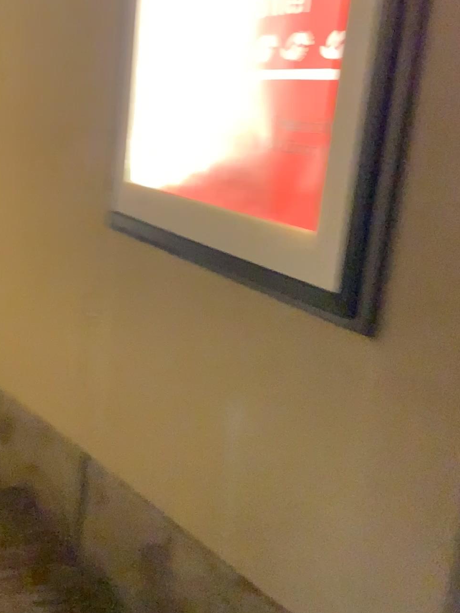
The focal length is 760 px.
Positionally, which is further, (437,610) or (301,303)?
(301,303)

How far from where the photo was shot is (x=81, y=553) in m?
2.28

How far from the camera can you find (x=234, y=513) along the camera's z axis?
153 centimetres

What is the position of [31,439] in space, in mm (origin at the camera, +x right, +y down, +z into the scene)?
(-682, 454, 2578)

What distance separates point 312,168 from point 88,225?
925 mm

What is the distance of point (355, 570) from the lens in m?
1.23

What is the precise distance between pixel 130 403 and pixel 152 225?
0.48 metres

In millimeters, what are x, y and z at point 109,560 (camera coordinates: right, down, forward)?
(-327, 687, 2058)

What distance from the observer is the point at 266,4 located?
58.8 inches

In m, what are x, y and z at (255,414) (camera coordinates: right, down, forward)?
(0.05, 0.20, 1.44)

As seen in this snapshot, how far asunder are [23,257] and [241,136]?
128cm

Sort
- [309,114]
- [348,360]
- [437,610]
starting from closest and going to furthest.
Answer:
[437,610]
[348,360]
[309,114]

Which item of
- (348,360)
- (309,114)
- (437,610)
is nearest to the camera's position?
(437,610)

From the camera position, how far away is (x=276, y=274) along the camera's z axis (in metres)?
1.32

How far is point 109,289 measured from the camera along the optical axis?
2.00 metres

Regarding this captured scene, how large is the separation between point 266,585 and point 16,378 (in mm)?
1537

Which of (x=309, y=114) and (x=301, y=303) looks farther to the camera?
(x=309, y=114)

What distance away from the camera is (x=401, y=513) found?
1.14 metres

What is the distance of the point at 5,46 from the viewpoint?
2734 mm

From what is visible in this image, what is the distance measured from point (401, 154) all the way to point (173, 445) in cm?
91

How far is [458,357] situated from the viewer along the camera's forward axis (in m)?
1.04

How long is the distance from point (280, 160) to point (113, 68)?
666mm
